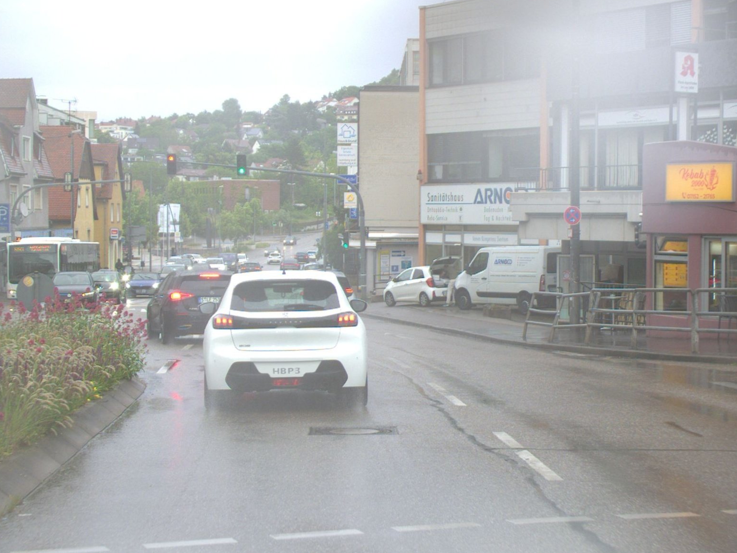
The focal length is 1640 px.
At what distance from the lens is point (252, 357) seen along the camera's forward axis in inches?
629

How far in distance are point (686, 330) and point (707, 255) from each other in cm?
150

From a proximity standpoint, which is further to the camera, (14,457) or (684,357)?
(684,357)

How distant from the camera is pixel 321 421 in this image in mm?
16056

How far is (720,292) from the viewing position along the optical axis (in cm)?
2976

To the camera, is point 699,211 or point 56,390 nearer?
point 56,390

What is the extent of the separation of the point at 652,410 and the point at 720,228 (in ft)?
42.0

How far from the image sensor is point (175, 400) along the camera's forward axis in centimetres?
1896

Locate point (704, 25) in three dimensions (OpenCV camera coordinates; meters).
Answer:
(10.67, -7.89, 51.87)

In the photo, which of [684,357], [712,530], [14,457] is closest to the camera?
[712,530]

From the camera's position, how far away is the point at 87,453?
1318 centimetres

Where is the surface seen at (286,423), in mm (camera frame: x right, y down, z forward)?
(-803, 1420, 15923)

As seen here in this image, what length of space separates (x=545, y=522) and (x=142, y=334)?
10.3 meters

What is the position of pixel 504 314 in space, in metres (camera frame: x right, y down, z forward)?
(4.28, 1.20, 51.39)

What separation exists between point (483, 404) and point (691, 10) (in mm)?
36643

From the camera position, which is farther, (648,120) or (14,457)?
(648,120)

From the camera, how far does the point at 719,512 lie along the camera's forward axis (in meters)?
10.4

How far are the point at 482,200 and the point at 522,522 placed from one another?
52.1 meters

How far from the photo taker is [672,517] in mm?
10096

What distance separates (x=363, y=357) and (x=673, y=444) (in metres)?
3.35

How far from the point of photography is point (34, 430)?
11996mm

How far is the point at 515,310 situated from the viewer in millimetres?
50929

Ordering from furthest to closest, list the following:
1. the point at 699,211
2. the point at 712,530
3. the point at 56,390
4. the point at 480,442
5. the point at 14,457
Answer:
the point at 699,211
the point at 480,442
the point at 56,390
the point at 14,457
the point at 712,530
